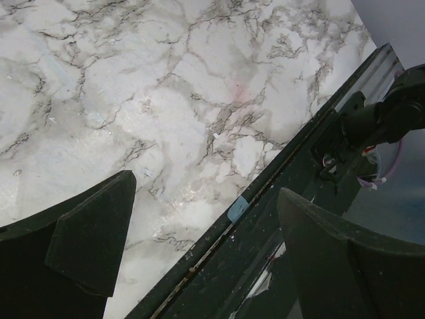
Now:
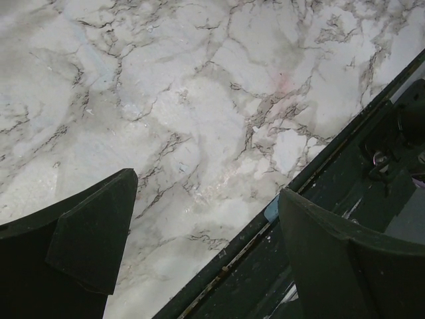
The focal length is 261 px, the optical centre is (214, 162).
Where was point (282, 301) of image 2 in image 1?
[247, 296]
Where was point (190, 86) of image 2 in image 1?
[152, 96]
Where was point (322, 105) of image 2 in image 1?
[276, 113]
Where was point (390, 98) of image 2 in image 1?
[334, 108]
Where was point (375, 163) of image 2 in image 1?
[325, 165]
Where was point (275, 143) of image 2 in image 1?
[234, 149]
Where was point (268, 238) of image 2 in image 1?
[232, 237]
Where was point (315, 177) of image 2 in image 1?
[273, 179]
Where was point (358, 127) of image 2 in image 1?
[309, 133]
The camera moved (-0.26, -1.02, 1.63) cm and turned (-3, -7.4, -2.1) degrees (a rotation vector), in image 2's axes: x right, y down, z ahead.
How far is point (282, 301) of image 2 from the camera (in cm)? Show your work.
In image 1: (247, 296)
Lens distortion: small
Corrected for the turn = (247, 296) rotated by (3, 7.4, 2.1) degrees = (276, 284)
Disparity in y = 284 - 301 = -17 px
Pixels from centre = 284 - 162 = 122 px
Depth = (focal length * move down - pixels from centre * move ahead) / disparity = (261 * (-1.02) - 122 * 1.63) / (-17) = (-266.22 - 198.86) / (-17) = -465.08 / (-17) = 27.4 cm
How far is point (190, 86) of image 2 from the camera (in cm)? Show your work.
In image 1: (152, 96)
Lens distortion: small
Corrected for the turn = (152, 96) rotated by (3, 7.4, 2.1) degrees = (189, 81)
Disparity in y = 81 - 86 = -5 px, too small to triangulate
Depth by eye ~ 26.1 cm
